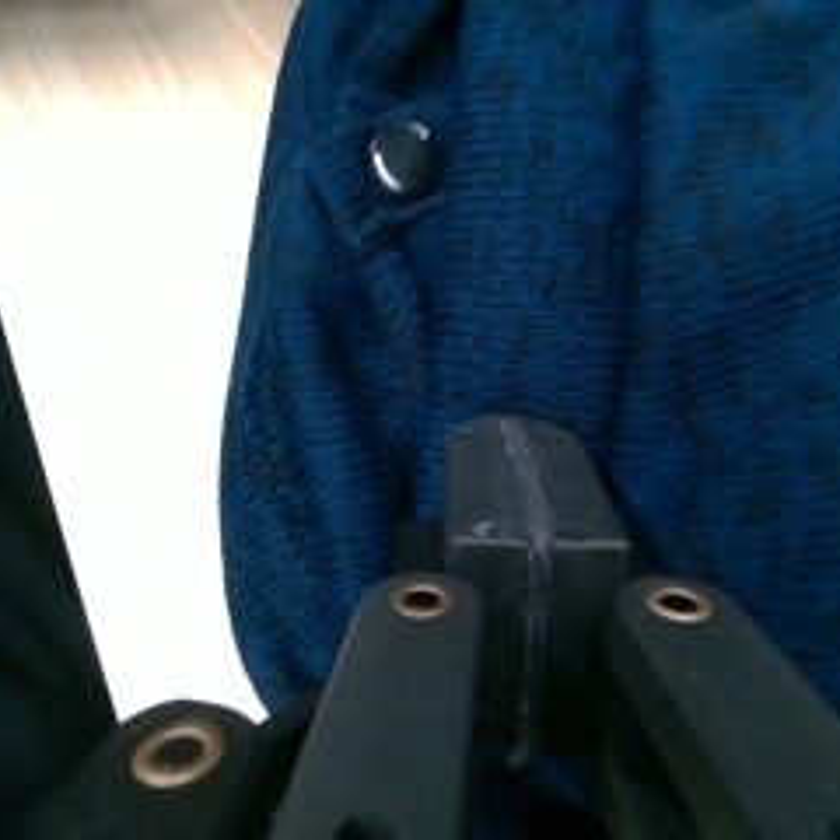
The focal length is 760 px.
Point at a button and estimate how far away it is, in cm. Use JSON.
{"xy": [407, 155], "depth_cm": 12.8}
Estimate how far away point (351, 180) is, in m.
0.13
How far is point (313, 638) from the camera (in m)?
0.10
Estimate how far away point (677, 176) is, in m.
0.13
